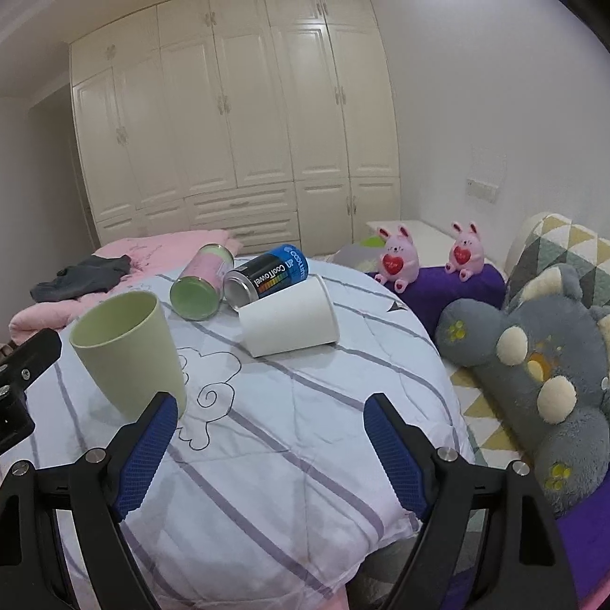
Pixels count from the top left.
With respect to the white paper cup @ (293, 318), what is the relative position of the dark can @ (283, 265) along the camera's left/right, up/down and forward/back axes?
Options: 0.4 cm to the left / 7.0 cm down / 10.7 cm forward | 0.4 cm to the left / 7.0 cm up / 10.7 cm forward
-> 0.4 cm to the left / 7.0 cm up / 10.7 cm forward
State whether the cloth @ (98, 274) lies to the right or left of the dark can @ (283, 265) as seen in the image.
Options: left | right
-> left
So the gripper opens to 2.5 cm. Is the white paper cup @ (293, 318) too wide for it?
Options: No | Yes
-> Yes
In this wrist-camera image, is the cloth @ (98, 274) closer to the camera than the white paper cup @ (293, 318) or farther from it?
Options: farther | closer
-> farther
